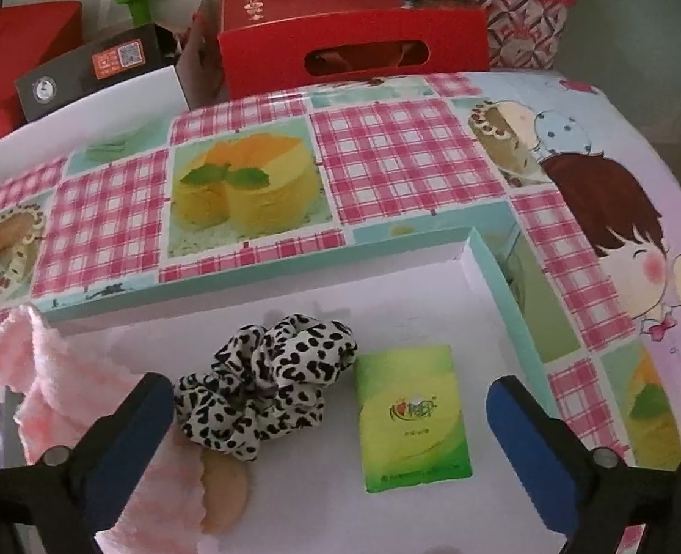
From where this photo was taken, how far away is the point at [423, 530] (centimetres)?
Somewhere near 14.5 cm.
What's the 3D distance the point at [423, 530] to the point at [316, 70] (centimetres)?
~42.8 cm
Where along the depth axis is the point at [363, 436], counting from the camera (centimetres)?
Looks like 15.2 cm.
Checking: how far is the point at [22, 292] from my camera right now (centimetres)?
Approximately 22.2 cm.
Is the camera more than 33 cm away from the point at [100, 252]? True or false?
False
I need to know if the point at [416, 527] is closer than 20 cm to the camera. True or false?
True
